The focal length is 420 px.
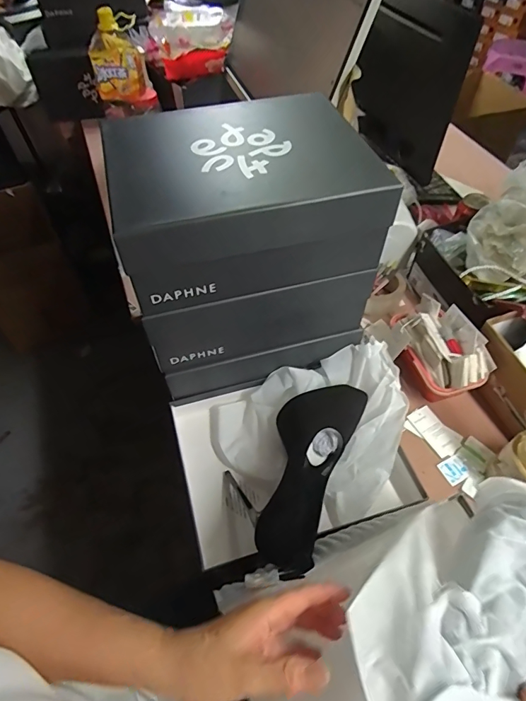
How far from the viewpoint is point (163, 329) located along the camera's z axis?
0.512m

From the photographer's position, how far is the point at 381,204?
1.476 ft

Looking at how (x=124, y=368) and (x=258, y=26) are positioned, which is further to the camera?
(x=124, y=368)

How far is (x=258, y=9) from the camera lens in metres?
1.099

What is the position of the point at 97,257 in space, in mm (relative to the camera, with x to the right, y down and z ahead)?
(-591, -329, 1492)

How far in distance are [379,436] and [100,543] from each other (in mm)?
970

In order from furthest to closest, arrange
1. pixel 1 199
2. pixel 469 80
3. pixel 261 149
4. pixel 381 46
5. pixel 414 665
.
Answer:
pixel 469 80 > pixel 1 199 > pixel 381 46 > pixel 261 149 > pixel 414 665

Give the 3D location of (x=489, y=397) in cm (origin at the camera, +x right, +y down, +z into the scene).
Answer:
(35.0, 7.3, 64.5)

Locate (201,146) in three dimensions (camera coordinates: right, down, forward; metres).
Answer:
(-0.072, -0.234, 0.485)

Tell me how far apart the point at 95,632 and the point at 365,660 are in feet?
0.664

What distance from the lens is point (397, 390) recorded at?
575mm

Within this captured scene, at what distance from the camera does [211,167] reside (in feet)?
1.521

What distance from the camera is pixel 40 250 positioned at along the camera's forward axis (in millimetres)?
1468

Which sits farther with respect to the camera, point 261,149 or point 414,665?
point 261,149

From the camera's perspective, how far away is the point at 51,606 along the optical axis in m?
0.326

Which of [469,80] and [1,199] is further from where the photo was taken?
[469,80]

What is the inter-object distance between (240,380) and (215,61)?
0.931 metres

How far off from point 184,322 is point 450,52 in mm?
725

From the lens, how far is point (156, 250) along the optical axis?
16.46 inches

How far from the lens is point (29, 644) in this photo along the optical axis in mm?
300

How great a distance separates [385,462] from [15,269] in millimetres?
1490

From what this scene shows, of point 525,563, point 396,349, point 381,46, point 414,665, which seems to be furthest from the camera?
point 381,46

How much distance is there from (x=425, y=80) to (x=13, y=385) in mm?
1528
